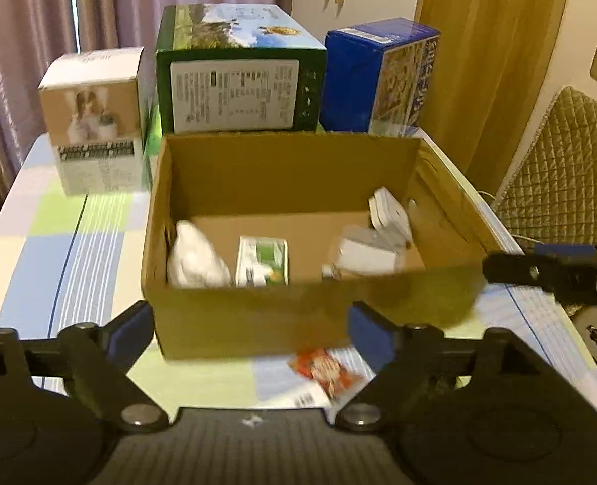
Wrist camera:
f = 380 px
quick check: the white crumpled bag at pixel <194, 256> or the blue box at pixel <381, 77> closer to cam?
the white crumpled bag
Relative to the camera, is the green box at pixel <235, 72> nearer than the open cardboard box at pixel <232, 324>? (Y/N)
N
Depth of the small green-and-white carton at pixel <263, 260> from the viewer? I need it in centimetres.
42.7 centimetres
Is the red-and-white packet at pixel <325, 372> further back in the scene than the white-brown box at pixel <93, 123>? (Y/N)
N
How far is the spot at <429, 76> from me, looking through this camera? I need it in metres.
0.666 metres
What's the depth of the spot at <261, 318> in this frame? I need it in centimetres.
31.4 centimetres
